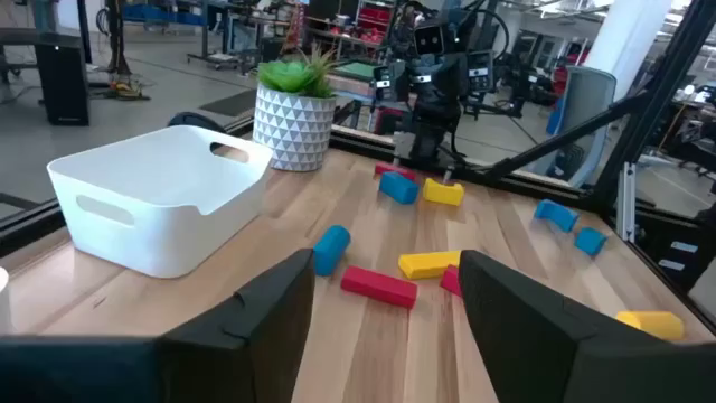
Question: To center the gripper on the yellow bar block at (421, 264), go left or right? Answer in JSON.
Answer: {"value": "right"}

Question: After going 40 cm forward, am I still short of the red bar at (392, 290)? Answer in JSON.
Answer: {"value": false}

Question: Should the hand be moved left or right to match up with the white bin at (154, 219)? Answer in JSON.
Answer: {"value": "left"}

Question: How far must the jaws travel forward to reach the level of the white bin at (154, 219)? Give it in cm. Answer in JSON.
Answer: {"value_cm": 17.9}

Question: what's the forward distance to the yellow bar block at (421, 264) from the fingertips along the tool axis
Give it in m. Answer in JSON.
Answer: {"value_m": 0.267}

